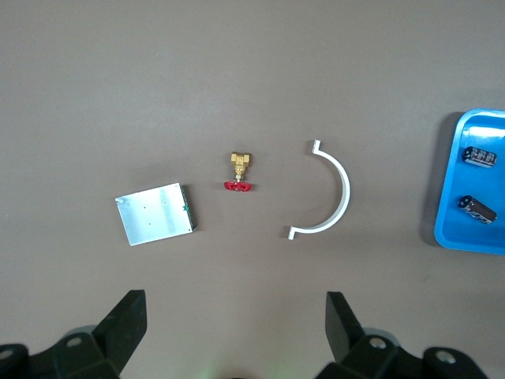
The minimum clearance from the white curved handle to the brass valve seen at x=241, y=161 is 11.3 cm.
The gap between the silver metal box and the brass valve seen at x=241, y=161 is 10.1 cm.
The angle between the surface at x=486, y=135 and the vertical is 90 deg.
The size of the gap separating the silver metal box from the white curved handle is 18.3 cm.
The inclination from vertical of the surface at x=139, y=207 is 90 deg.
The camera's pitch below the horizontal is 81 deg.
